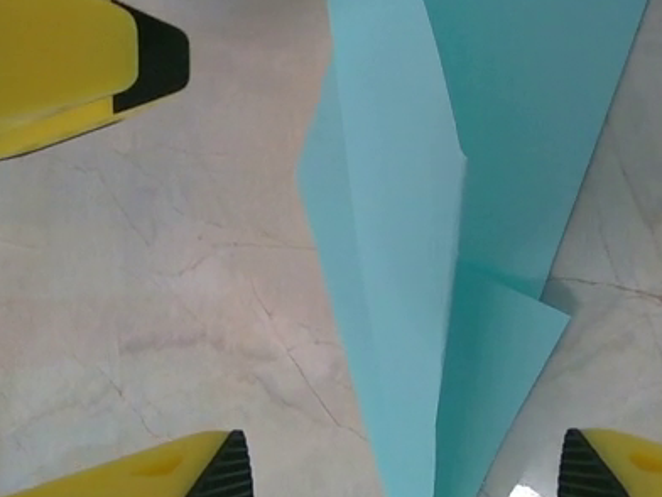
Query: Tell me if the surface at (438, 22) is beyond 10 cm from the camera. Answer yes or no.
Result: yes
Query: The surface at (2, 9) and the paper plane at (537, 9): which one is nearer to the camera? Reply in plain English.
Result: The surface at (2, 9) sits closer.
Query: Which sits in front relative to the camera, the surface at (7, 467) or the surface at (321, 151)? Reply in plain English.
Result: The surface at (321, 151) is the nearer one.
Query: Camera-wise, the surface at (44, 159) or the surface at (318, 474), which is closer? Reply in plain English.
Result: The closer one is the surface at (318, 474).
Query: Tell me the distance from the viewpoint to the surface at (34, 181). Reply in plain English.
Result: 37.4 cm, roughly.
